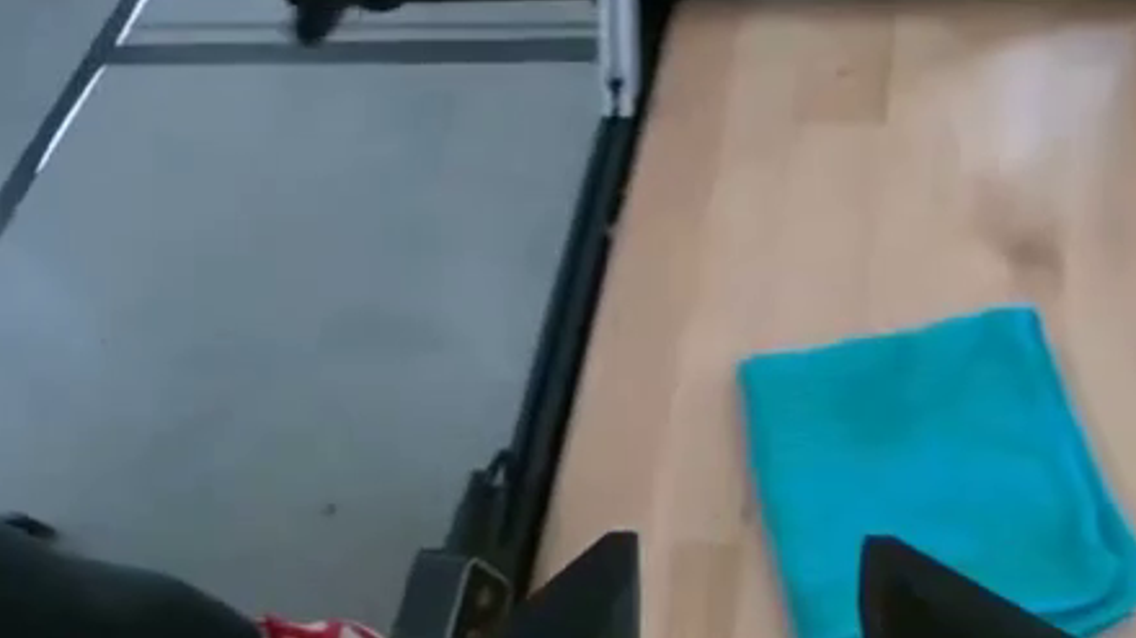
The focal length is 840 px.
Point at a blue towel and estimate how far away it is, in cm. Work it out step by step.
Pixel: (915, 442)
Opposite edges: (768, 529), (1090, 458)
Size in the image = √((1090 - 768)² + (529 - 458)²) = 330 px
Physical size ≈ 14.7 cm
Distance from the camera = focal length · physical size / size in the image = 840 · 14.7 / 330 = 37.4 cm
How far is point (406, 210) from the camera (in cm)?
158.2
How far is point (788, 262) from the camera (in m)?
0.450
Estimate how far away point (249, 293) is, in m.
1.545
